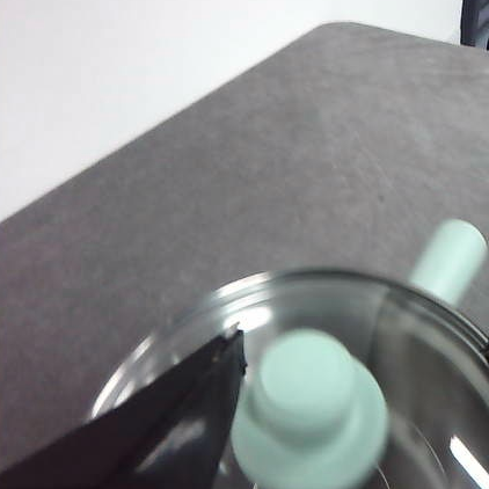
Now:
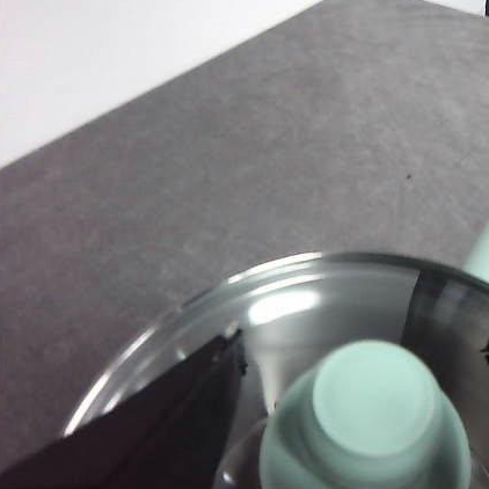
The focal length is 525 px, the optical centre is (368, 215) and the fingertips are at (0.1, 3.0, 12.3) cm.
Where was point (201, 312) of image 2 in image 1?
[192, 322]
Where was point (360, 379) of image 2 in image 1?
[295, 359]
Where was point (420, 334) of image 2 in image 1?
[374, 336]
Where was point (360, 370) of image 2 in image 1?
[296, 353]
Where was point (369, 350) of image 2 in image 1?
[303, 339]
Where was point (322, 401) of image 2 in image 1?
[268, 376]
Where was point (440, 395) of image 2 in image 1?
[361, 370]
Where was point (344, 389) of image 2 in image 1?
[283, 367]
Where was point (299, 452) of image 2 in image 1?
[260, 421]
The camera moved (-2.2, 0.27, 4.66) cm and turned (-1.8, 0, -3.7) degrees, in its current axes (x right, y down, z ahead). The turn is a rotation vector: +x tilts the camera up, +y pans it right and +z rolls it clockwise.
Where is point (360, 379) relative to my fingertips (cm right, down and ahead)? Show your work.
In image 1: (295, 359)
Lens distortion: small
Corrected for the turn = (295, 359) rotated by (1.8, 0, 3.7) degrees = (287, 336)
Disparity in x = 287 - 360 = -73 px
Pixels from centre = 287 - 368 = -81 px
Depth = (focal length * move right - pixels from centre * move ahead) / disparity = (525 * (-2.2) - (-81) * 4.66) / (-73) = (-1155 - (-377.46)) / (-73) = -777.54 / (-73) = 10.7 cm
Right of the camera = (x - centre x) * depth / focal length = (360 - 368) * 10.7 / 525 = -0.2 cm
Down from the camera = (y - centre y) * depth / focal length = (379 - 215) * 10.7 / 525 = 3.3 cm
Offset = (right, down, depth) - fingertips = (-0.2, 3.3, 10.7) - (0.1, 3.0, 12.3) = (-0.3, 0.3, -1.6) cm
Between the fingers? yes
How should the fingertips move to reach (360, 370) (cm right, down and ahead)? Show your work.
In image 1: (296, 353)
Lens distortion: small
Corrected for the turn = (296, 353) rotated by (1.8, 0, 3.7) degrees = (288, 331)
Disparity in x = 288 - 360 = -72 px
Pixels from centre = 288 - 368 = -80 px
Depth = (focal length * move right - pixels from centre * move ahead) / disparity = (525 * (-2.2) - (-80) * 4.66) / (-72) = (-1155 - (-372.8)) / (-72) = -782.2 / (-72) = 10.9 cm
Right of the camera = (x - centre x) * depth / focal length = (360 - 368) * 10.9 / 525 = -0.2 cm
Down from the camera = (y - centre y) * depth / focal length = (370 - 215) * 10.9 / 525 = 3.2 cm
Offset = (right, down, depth) - fingertips = (-0.2, 3.2, 10.9) - (0.1, 3.0, 12.3) = (-0.3, 0.2, -1.4) cm
Between the fingers? yes
